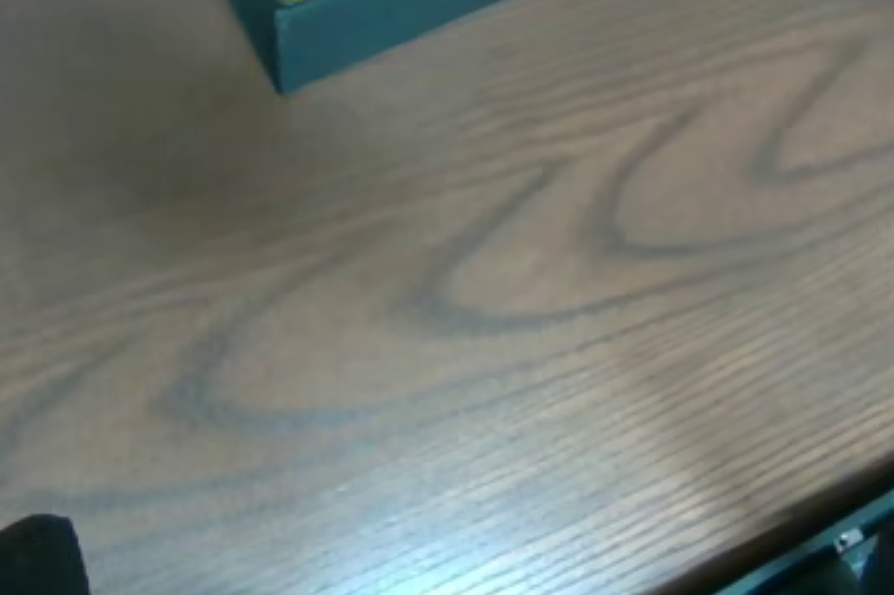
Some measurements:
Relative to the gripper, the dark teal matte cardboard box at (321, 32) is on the left.
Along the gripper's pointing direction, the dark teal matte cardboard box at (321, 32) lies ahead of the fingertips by 29.6 centimetres.
